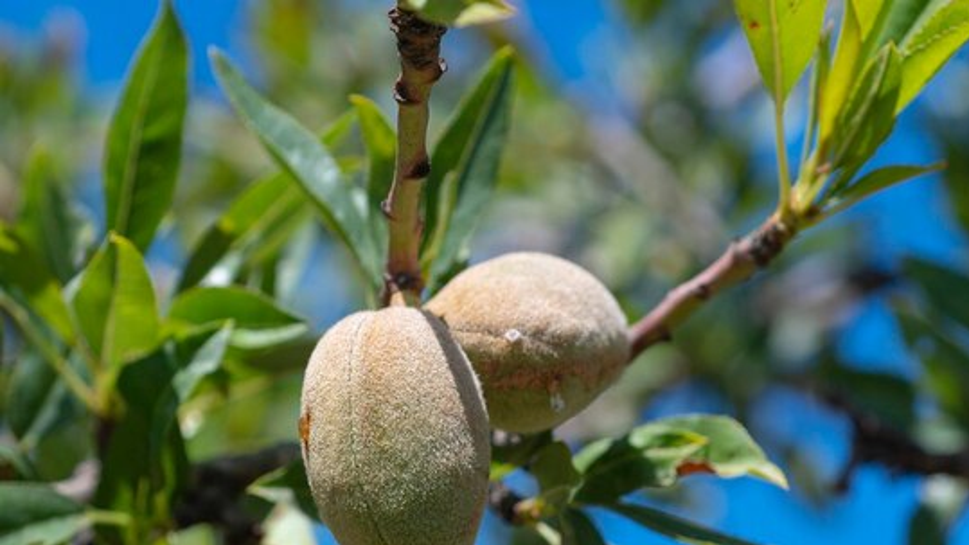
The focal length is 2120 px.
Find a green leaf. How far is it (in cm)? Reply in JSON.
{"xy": [306, 168], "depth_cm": 34.0}
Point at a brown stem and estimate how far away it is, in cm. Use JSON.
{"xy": [711, 283], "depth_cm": 33.0}
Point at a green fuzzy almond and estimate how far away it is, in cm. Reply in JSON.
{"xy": [398, 445], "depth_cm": 27.9}
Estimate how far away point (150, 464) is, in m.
0.354
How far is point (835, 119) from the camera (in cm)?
33.0
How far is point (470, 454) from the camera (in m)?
0.281
